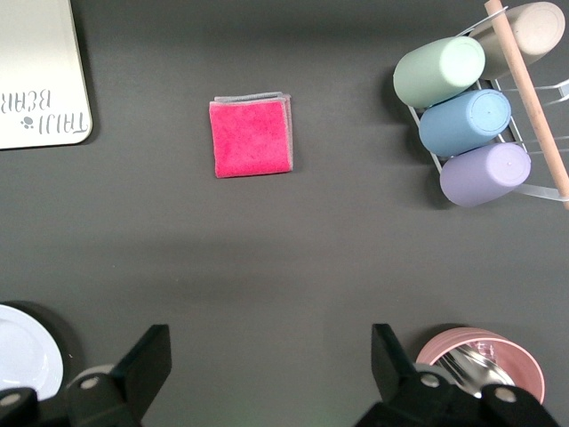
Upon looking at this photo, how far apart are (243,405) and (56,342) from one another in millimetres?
361

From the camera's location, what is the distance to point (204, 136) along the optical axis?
21.45 inches

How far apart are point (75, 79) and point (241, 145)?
278 mm

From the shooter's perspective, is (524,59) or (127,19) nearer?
(524,59)

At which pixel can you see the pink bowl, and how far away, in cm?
[481, 359], 55.1 cm

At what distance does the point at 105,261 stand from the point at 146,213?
115 mm

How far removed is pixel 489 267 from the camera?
0.579 m

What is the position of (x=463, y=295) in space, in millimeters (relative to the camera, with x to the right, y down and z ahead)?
(304, 139, 589)

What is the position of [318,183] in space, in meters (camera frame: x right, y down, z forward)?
(0.051, -0.050, 0.556)

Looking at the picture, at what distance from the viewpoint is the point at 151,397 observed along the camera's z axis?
0.128m

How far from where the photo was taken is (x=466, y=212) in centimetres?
56.1

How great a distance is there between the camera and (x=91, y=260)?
59.1cm

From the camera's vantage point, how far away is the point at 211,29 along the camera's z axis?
51.4 cm

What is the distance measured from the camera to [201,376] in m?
0.628

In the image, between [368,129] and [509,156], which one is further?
[368,129]

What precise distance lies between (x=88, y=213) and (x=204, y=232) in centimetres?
19.9

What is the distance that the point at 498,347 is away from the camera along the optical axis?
0.549 metres
